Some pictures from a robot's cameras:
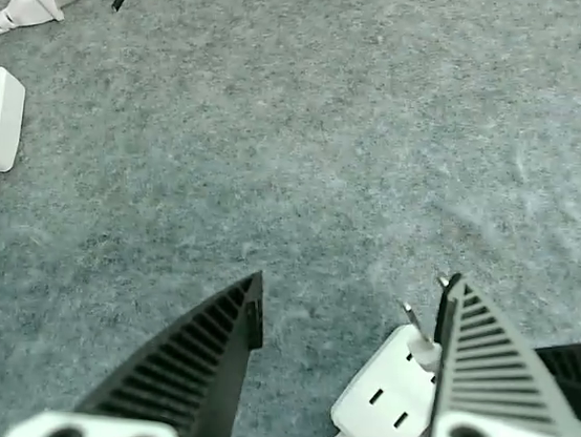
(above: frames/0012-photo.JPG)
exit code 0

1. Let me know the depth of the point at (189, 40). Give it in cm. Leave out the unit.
24.6
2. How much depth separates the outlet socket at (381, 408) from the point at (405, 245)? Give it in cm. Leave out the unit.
3.9
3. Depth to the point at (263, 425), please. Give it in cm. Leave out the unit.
19.5
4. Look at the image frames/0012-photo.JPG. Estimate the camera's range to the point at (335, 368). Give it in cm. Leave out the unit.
20.1
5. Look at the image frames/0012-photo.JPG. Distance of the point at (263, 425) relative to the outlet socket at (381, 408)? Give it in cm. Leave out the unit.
5.0
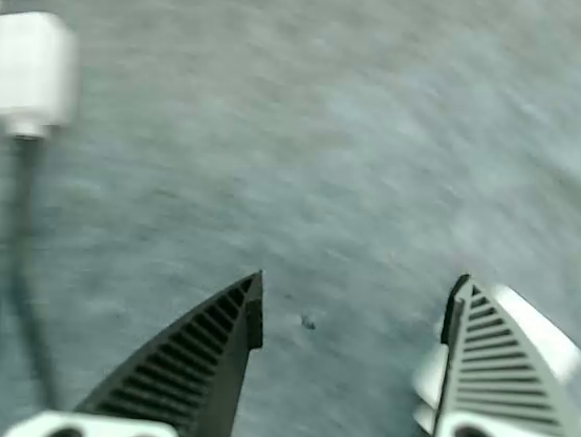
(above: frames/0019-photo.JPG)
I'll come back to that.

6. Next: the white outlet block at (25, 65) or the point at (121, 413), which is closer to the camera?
point at (121, 413)
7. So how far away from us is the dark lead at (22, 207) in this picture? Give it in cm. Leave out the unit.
21.1
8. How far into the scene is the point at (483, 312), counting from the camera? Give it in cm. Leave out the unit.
11.3
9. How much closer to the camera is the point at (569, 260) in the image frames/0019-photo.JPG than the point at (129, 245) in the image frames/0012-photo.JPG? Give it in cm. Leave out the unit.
2.9
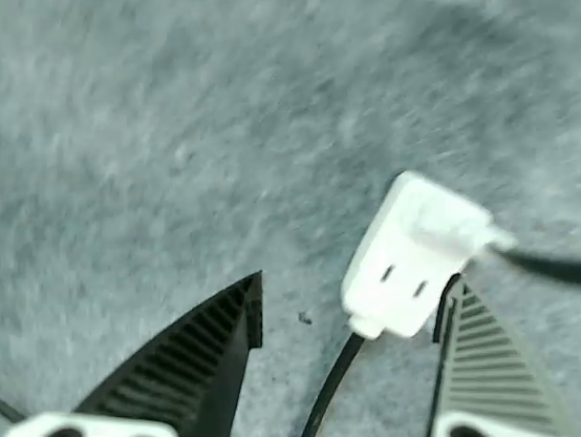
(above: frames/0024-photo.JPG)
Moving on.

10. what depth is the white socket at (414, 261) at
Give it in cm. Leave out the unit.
15.2
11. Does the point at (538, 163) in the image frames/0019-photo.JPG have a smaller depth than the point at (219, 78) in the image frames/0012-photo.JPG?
Yes.
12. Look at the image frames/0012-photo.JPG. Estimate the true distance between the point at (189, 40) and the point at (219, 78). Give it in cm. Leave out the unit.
2.8
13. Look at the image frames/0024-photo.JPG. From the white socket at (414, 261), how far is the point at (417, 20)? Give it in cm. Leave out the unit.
7.3
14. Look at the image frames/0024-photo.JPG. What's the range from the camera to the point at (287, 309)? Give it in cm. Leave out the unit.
17.8
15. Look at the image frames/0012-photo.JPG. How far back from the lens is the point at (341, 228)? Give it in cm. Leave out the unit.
21.9
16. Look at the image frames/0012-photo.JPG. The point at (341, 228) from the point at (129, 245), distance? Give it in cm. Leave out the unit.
9.7
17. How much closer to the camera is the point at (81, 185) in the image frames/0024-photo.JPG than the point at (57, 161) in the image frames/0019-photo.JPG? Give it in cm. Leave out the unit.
4.4
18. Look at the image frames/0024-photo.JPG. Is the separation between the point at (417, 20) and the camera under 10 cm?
No.
